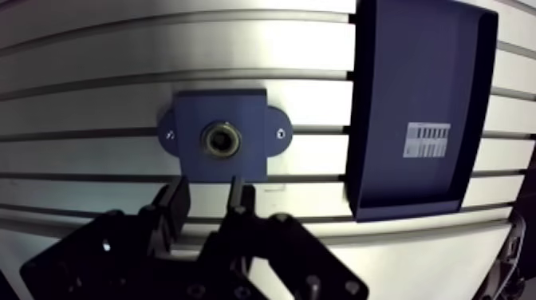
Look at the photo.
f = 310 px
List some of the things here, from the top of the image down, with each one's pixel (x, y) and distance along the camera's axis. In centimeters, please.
1. dark blue tray: [422, 76]; 24.2 cm
2. blue mounting block: [219, 136]; 24.6 cm

